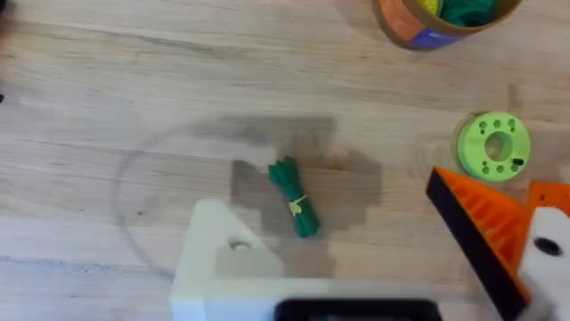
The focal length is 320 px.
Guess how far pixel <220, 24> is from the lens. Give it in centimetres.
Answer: 39.7 centimeters
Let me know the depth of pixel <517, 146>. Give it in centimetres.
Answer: 41.1 centimeters
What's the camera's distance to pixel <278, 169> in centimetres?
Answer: 38.5 centimeters
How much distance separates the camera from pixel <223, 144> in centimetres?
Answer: 40.0 centimeters
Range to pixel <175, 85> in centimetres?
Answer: 39.4 centimeters
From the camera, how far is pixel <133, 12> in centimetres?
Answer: 38.9 centimeters
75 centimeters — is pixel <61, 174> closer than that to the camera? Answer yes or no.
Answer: yes
